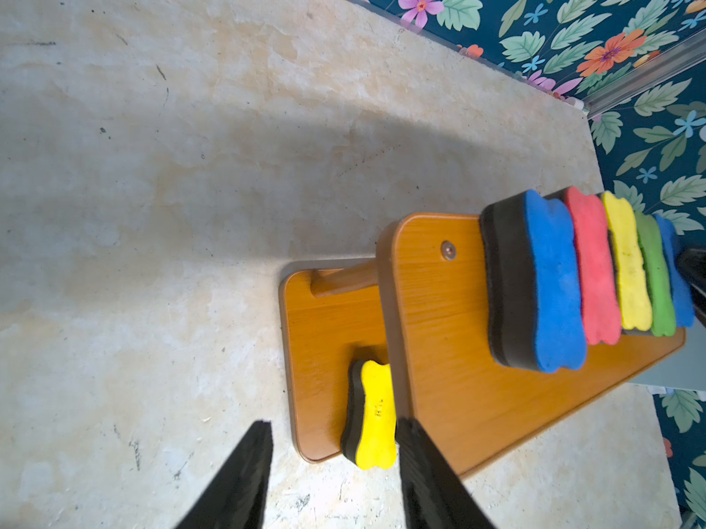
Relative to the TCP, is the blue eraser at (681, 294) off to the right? Yes.
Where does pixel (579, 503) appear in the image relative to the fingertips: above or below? Below.
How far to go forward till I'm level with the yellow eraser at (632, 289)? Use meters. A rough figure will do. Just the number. 0.07
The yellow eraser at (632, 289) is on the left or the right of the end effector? right
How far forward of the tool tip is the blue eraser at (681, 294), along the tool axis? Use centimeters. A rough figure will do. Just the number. 9
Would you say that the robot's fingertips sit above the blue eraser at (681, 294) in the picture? No.
